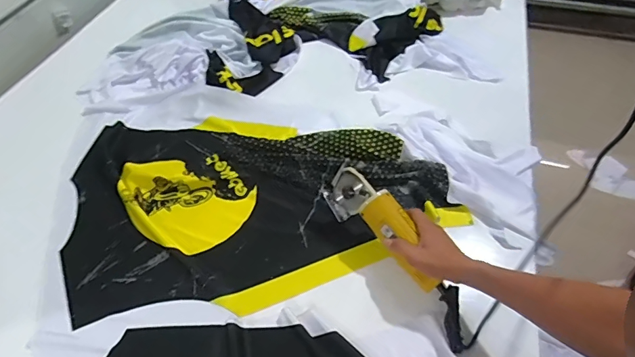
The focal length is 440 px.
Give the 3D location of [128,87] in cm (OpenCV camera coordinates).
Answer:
(-47.4, -22.9, 109.4)

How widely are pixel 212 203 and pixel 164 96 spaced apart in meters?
0.358

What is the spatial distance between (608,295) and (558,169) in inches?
74.51

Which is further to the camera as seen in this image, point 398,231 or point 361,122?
point 361,122

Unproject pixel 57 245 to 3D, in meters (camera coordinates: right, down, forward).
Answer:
(-0.470, 0.122, 0.785)

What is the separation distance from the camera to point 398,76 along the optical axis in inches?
42.70

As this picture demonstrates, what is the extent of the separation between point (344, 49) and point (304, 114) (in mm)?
271

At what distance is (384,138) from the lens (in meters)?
0.898

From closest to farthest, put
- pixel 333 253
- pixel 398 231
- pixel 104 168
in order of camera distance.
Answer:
pixel 398 231, pixel 333 253, pixel 104 168

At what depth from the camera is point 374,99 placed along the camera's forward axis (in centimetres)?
103.0

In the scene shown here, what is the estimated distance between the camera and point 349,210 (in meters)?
0.748

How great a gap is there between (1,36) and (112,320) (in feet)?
3.631

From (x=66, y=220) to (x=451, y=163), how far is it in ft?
2.477

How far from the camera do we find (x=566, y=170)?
2.129 m

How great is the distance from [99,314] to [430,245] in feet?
1.742

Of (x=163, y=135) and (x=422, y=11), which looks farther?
(x=422, y=11)

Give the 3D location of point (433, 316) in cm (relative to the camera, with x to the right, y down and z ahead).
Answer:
(18.0, 21.4, 67.4)

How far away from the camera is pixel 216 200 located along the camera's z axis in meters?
0.838

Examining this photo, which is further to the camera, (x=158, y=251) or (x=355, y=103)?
(x=355, y=103)

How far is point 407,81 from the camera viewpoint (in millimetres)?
1088

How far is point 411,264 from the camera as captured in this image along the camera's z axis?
66.1 cm

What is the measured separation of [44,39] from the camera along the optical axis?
140.9 cm

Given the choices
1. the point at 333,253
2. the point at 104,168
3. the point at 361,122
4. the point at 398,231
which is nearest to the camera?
the point at 398,231
